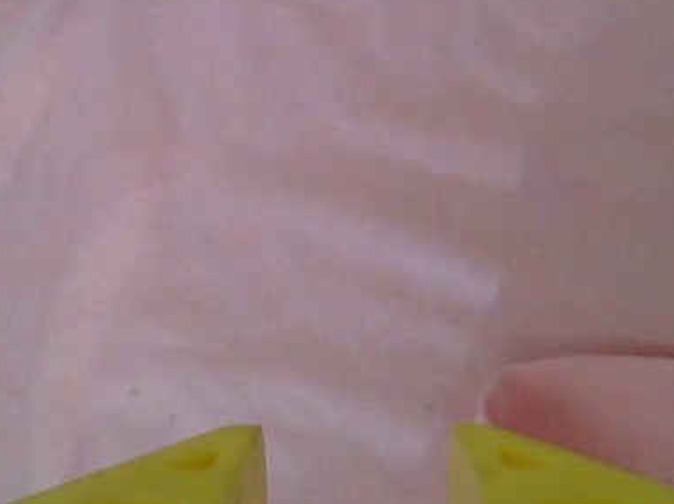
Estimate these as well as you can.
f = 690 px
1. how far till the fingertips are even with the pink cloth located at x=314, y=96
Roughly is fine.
I'd say 3 in.
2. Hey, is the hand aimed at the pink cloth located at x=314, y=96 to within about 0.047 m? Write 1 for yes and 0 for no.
1
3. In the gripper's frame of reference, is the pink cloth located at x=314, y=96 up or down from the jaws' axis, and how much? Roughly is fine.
It's 1 in up.
